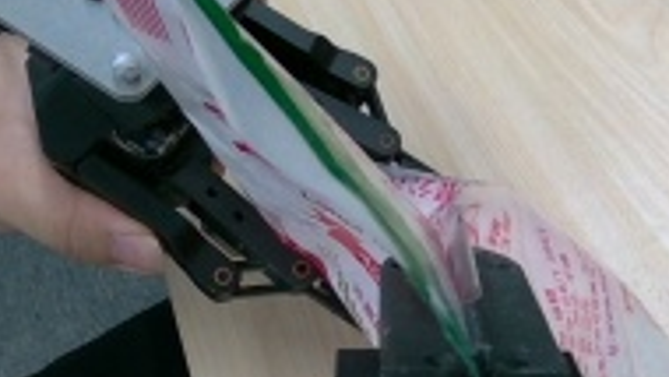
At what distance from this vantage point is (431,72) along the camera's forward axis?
1.190 feet

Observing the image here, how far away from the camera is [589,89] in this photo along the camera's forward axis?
0.332 metres

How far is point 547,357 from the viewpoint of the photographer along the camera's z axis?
0.079 metres

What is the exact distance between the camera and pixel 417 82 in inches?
14.20

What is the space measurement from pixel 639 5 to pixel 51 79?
26.2 centimetres

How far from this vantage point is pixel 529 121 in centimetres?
33.0

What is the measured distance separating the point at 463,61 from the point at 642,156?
97 mm

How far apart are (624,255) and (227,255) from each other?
0.497ft

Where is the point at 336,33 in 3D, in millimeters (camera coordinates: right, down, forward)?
(2, -77, 394)

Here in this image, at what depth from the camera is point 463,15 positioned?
37.9 cm

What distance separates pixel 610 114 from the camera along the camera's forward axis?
1.055ft

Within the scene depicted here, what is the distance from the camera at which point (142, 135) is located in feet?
0.704

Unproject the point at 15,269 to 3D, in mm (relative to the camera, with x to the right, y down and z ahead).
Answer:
(-489, 127, 1202)

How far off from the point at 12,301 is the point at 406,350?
1200mm

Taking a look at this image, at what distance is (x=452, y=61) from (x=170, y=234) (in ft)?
0.621

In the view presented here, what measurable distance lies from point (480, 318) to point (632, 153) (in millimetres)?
243

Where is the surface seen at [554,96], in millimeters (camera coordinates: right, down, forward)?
(97, -40, 335)

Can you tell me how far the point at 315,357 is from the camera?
11.45 inches
